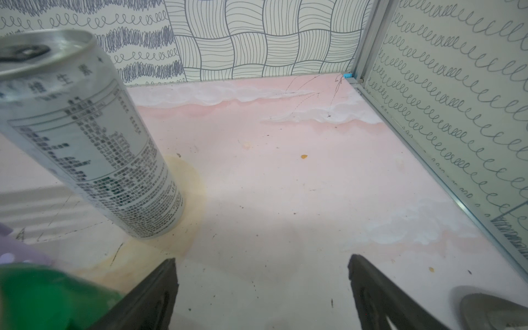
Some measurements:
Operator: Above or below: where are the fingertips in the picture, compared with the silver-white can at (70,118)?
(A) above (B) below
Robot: B
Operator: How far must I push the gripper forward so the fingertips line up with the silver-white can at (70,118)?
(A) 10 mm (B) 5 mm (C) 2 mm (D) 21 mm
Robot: D
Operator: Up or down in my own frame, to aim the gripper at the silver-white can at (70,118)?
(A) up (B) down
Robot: A
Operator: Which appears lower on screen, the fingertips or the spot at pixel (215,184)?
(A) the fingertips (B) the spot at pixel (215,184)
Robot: A
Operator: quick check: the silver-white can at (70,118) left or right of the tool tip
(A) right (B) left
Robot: B
